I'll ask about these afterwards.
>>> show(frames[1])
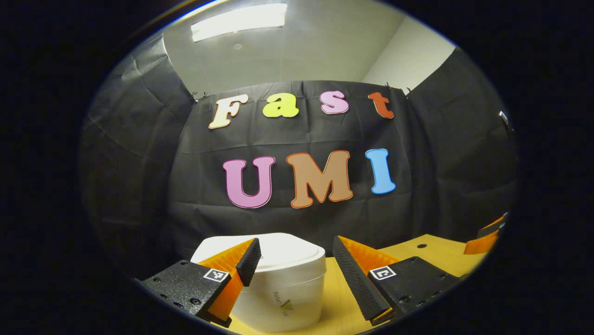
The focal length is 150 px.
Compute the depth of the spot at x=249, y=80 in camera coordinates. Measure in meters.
1.739 metres
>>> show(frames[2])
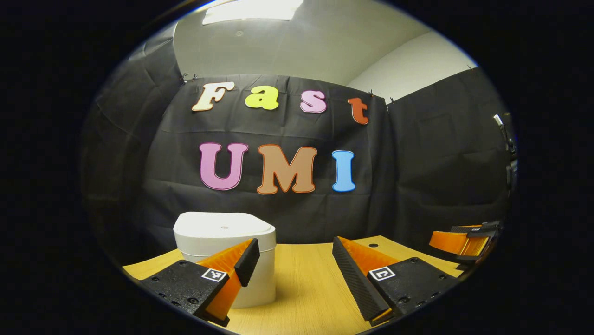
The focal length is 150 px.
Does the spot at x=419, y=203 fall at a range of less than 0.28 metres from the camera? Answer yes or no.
no
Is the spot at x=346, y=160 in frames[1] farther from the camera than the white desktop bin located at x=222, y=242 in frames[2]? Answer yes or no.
yes
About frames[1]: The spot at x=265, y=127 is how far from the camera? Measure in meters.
0.815 metres
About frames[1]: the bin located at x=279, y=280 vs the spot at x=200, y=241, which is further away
the spot at x=200, y=241
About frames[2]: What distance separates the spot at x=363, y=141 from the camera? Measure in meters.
0.915 metres
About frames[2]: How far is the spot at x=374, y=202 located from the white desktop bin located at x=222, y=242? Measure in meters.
0.907 metres
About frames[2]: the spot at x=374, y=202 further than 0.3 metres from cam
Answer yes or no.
yes
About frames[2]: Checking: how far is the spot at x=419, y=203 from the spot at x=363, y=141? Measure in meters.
0.607 metres
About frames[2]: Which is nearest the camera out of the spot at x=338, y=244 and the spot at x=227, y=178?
the spot at x=338, y=244
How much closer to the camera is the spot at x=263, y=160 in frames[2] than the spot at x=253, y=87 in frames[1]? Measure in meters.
0.139 metres
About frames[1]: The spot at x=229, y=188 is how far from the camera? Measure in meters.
0.725 metres
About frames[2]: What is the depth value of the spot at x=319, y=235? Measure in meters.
0.801 metres
